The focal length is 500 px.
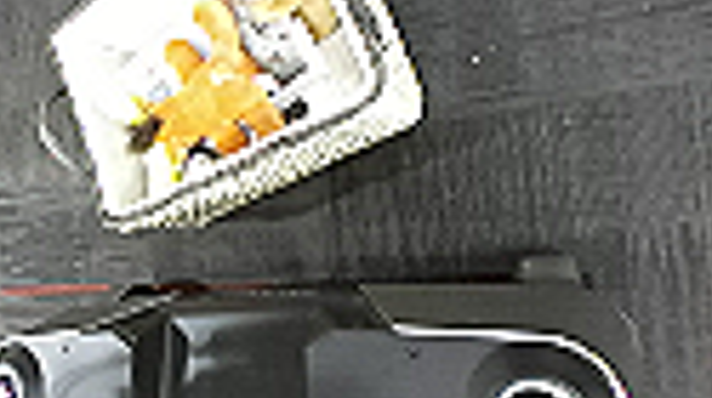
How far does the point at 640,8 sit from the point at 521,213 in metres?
0.252

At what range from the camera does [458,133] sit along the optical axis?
2.077ft

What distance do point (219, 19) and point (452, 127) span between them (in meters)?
0.312

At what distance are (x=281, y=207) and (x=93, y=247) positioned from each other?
371mm

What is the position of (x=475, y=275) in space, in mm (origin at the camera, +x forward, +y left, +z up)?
(627, -146, -96)

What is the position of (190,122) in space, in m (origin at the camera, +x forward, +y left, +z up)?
(0.562, 0.191, 0.089)

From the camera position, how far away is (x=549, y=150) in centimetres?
60.0

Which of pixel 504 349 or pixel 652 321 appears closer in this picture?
pixel 504 349

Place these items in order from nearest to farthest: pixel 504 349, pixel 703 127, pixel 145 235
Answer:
pixel 504 349 < pixel 703 127 < pixel 145 235

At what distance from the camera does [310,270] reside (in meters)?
0.698

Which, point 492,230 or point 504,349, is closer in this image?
point 504,349

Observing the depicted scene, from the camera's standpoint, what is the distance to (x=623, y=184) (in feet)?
1.889

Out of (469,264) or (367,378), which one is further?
(469,264)

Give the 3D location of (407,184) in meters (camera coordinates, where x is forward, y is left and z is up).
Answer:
(0.653, -0.065, 0.018)

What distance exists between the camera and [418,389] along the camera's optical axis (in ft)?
1.222

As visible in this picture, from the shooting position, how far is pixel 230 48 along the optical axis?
1.837ft

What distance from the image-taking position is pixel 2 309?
0.900 meters

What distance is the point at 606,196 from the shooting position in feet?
1.907

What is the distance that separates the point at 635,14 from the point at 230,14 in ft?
1.485

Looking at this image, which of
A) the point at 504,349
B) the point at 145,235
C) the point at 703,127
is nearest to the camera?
the point at 504,349

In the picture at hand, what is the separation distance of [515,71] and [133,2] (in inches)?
19.01

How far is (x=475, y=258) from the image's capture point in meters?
0.627

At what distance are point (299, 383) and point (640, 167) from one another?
431mm
